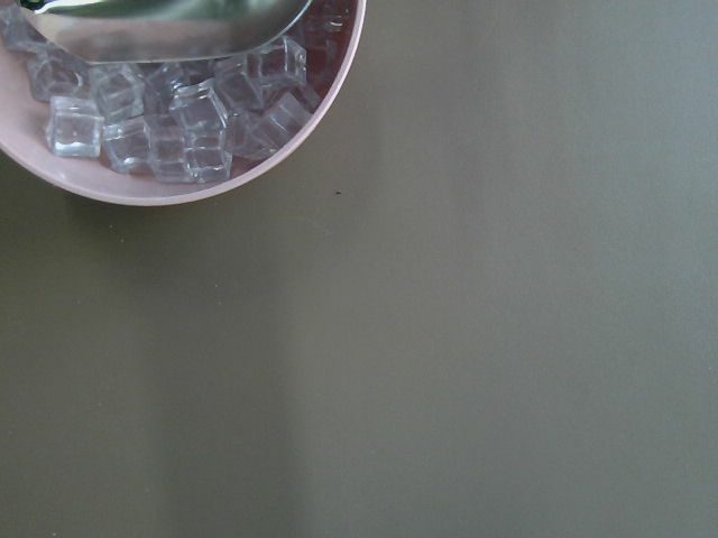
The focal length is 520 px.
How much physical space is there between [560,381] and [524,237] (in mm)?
98

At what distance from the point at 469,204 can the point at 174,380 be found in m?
0.224

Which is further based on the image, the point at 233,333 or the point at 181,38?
the point at 233,333

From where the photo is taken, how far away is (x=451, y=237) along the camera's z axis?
1.096 ft

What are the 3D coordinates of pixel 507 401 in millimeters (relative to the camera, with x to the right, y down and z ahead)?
(97, 88, 340)

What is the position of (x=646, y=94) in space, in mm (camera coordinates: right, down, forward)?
(182, -110, 328)

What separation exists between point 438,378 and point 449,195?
119mm

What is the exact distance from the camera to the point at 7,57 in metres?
0.265

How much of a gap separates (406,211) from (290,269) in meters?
0.084

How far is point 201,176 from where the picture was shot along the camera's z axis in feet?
0.934

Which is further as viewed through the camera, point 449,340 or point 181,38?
point 449,340

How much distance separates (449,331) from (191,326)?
0.168 meters

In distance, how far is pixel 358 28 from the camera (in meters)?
0.232

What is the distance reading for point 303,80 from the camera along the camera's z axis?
0.267 meters

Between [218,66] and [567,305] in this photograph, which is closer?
[218,66]

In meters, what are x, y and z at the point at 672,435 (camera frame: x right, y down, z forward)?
(0.206, 0.111, 0.341)

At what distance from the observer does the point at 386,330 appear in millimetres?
338

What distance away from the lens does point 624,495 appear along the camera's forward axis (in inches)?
13.54

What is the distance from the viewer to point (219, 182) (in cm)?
28.4

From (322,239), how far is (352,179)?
0.043m

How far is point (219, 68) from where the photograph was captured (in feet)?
0.868
